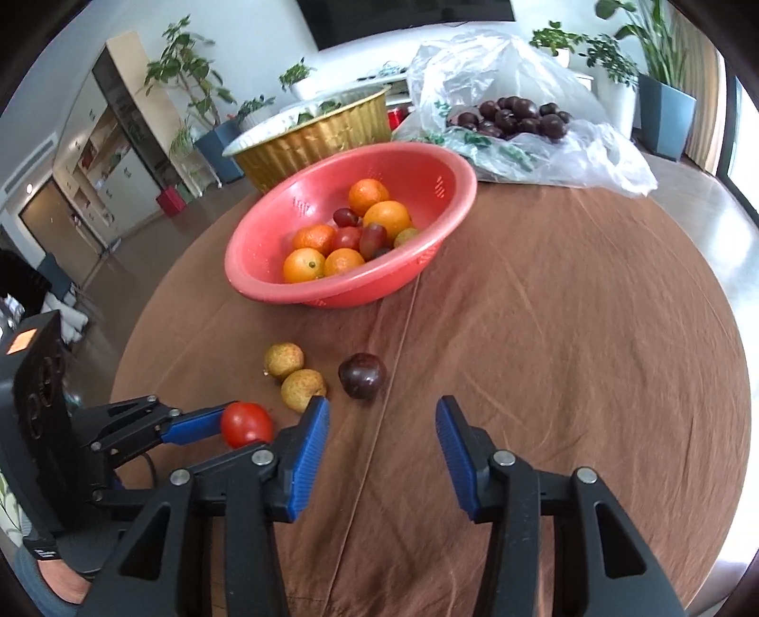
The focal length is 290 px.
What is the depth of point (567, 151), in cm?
19.7
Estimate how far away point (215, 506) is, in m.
0.061
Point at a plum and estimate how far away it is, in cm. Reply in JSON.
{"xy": [362, 374], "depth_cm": 15.0}
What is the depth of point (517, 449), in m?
0.126
